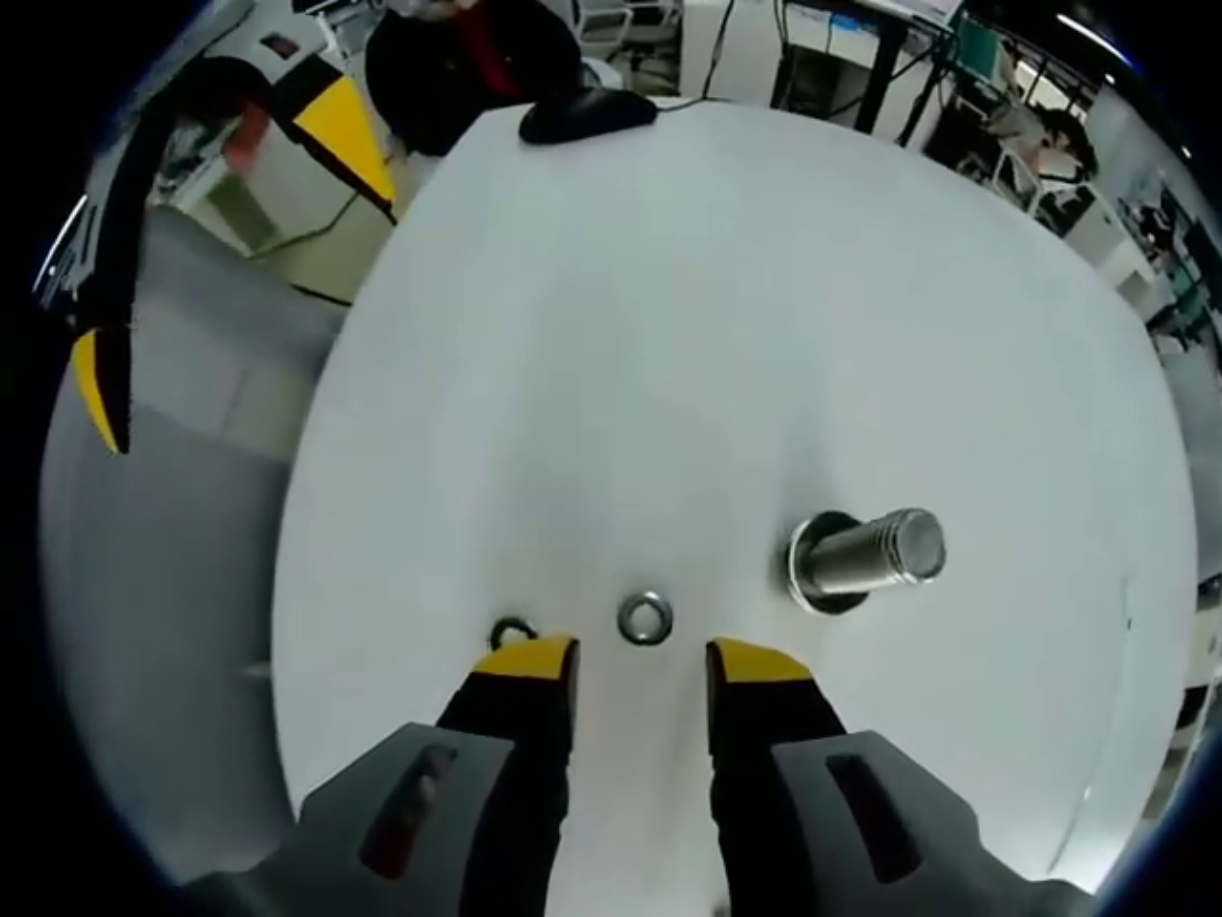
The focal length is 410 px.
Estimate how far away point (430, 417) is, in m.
0.163
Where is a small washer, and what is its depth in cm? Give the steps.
Position in the image: (652, 631)
Opposite edges: (617, 618), (673, 618)
Apparent size = 673 - 617 = 56 px
Real size ≈ 1.9 cm
Depth = focal length · real size / apparent size = 410 · 1.9 / 56 = 13.9 cm
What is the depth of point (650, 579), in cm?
13.9
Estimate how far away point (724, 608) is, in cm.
13.5
